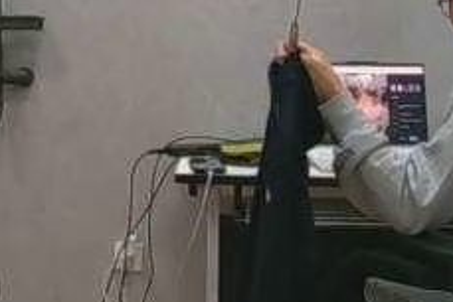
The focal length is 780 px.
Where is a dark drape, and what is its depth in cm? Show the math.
Pixel: (279, 210)
Opposite edges: (253, 204), (310, 209)
Size in pixels = sqrt((310 - 253)^2 + (209 - 204)^2) = 57 px
Real size: about 9.6 cm
Distance from the camera = focal length * real size / size in pixels = 780 * 9.6 / 57 = 131.4 cm
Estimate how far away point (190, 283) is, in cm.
237.5
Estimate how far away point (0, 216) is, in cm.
243.5
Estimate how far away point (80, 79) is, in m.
2.371
